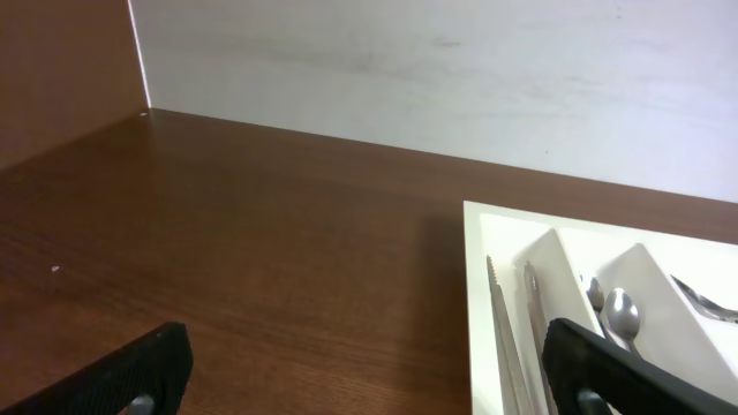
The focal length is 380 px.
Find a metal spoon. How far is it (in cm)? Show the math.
Position in the image: (620, 311)
Edge pixels: (607, 323), (639, 322)
Apparent size = √((639 − 607)² + (323 − 322)²) = 32 px
Real size ≈ 2.6 cm
Distance from the camera = focal length × real size / apparent size = 380 × 2.6 / 32 = 30.9 cm
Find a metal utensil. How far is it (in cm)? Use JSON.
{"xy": [718, 311], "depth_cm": 33.7}
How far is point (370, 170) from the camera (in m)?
0.552
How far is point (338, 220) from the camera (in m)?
0.436
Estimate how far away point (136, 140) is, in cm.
57.4
